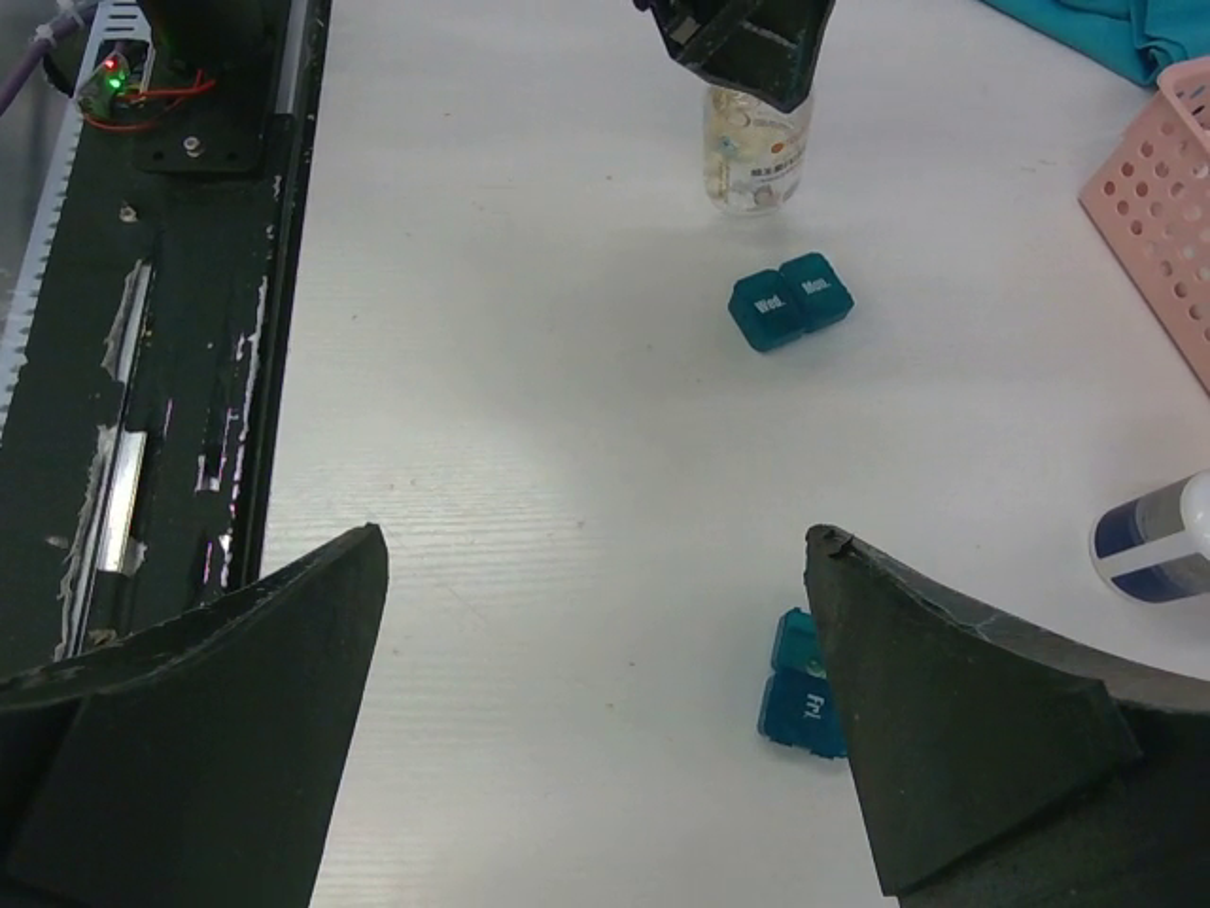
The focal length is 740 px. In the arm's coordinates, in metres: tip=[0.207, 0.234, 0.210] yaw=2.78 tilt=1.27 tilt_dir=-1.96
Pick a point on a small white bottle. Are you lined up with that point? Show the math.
Small white bottle: at (753, 140)
Where the gripper would land, going straight down: (560, 658)
Offset right in the image ≈ 0.081 m
Offset up in the image ≈ 0.220 m
Image right, in the arm's axes = (cos(yaw), sin(yaw)) = (cos(2.78), sin(2.78)) = (-0.935, 0.354)
Image up, in the arm's axes = (-sin(yaw), cos(yaw)) = (-0.354, -0.935)
Move = offset right × image right + offset up × image up = 0.081 × (-0.935, 0.354) + 0.220 × (-0.354, -0.935) = (-0.154, -0.177) m
Target = tip + move = (0.207, 0.234) + (-0.154, -0.177) = (0.053, 0.057) m
Length of the move = √((-0.154)² + (-0.177)²) = 0.235 m
Lined up (within 0.02 m)? 0.235 ≥ 0.02, so no
